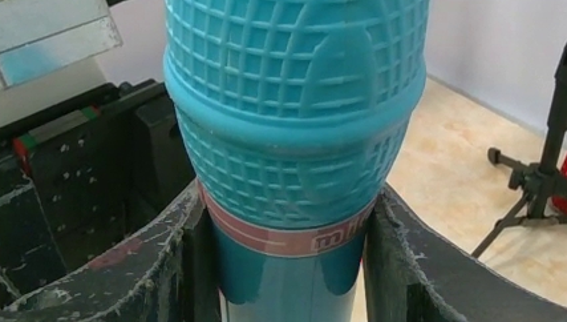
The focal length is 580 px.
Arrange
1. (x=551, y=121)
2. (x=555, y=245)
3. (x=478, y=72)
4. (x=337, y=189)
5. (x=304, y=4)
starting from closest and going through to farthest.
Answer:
(x=304, y=4) < (x=337, y=189) < (x=551, y=121) < (x=555, y=245) < (x=478, y=72)

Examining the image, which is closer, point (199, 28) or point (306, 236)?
point (199, 28)

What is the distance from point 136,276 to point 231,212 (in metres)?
0.02

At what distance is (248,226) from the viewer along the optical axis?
10.6 centimetres

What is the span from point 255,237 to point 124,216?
5.33 inches

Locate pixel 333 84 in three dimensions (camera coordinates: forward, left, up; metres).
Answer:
(0.079, -0.007, 0.011)

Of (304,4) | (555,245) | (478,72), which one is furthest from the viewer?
(478,72)

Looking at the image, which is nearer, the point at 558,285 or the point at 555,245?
the point at 558,285

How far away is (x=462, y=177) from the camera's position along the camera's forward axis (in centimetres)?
61.2

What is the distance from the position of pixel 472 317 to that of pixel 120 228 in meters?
0.19

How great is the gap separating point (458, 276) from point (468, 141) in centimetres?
60.9

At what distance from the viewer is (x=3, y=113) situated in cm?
18.5

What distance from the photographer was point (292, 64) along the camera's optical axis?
0.08m

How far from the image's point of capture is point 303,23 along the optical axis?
2.88 inches

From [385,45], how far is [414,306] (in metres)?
0.04

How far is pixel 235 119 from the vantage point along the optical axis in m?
0.09

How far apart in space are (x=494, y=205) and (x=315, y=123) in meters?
0.54

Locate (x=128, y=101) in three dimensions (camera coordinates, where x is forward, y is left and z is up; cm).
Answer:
(21.3, 5.7, 2.2)

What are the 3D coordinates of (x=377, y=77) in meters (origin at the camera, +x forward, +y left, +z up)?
(0.081, -0.014, 0.012)

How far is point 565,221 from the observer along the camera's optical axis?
1.744ft

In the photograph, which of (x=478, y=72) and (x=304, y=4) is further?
(x=478, y=72)

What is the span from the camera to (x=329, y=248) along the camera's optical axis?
0.11 metres

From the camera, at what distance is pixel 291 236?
0.345 feet
